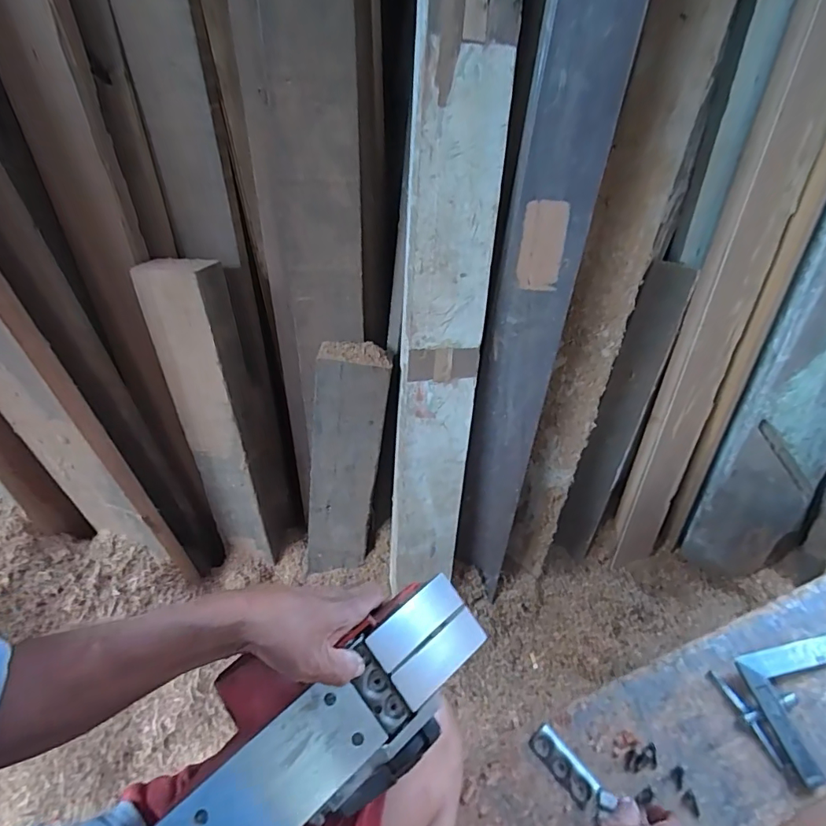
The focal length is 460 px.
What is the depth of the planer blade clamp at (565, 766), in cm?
53.2
